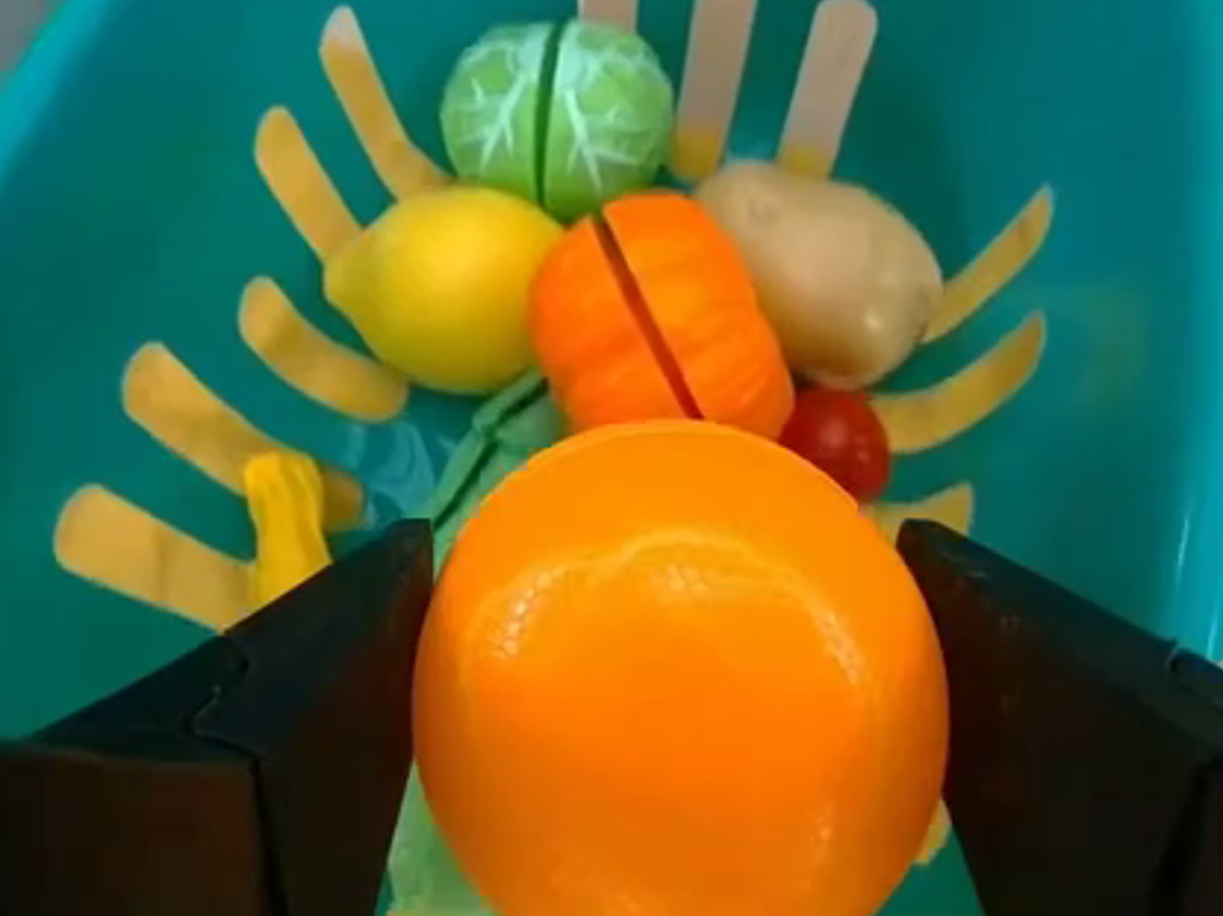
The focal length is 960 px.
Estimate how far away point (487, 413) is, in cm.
19.0
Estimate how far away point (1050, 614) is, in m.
0.079
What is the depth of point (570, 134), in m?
0.195
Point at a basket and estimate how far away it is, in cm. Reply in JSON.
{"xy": [944, 30], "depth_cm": 19.0}
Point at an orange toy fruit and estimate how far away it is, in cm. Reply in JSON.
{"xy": [682, 708], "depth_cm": 7.7}
